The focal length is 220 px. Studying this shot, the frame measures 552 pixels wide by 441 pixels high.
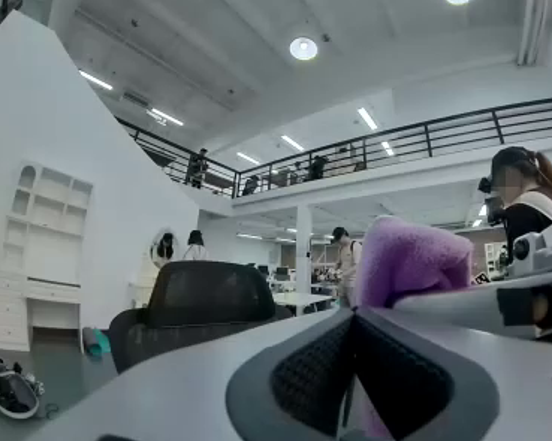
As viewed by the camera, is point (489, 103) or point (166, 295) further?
point (489, 103)

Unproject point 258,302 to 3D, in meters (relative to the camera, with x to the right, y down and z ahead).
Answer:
(-0.057, 0.228, 0.640)

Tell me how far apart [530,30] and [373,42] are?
10.659 feet

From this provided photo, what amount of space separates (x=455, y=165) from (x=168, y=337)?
3573 millimetres

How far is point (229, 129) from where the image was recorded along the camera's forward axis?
7.11m

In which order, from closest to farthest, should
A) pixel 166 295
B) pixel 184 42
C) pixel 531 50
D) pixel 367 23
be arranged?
pixel 166 295, pixel 531 50, pixel 367 23, pixel 184 42

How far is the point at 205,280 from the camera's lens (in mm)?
613

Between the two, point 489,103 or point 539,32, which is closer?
point 539,32

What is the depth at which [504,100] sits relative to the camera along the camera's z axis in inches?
90.80

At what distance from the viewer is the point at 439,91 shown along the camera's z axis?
10.529 ft

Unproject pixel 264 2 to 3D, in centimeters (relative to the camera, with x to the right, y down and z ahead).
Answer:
(-60.3, -429.3, 352.8)

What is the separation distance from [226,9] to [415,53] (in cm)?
406.7

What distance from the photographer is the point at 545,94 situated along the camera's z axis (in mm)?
1709

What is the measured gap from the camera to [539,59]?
1578mm

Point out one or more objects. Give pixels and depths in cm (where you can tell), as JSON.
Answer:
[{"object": "chair", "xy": [199, 295], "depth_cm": 59.8}, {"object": "cloth", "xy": [409, 262]}]

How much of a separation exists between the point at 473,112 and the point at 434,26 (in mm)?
2265

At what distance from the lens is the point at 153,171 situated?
10.862 feet

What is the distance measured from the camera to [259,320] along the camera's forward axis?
0.65 m
